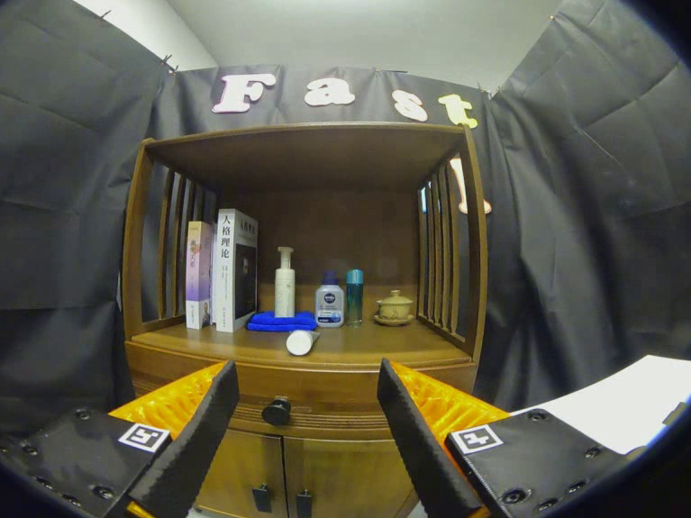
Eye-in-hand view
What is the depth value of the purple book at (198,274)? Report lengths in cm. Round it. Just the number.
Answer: 51
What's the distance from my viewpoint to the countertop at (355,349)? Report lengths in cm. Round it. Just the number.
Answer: 45
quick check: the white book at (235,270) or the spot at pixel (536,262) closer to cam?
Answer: white book at (235,270)
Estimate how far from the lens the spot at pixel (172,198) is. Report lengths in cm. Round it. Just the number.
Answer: 53
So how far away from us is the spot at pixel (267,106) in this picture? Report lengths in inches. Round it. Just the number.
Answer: 51
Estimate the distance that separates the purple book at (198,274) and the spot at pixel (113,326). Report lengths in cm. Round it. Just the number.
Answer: 59
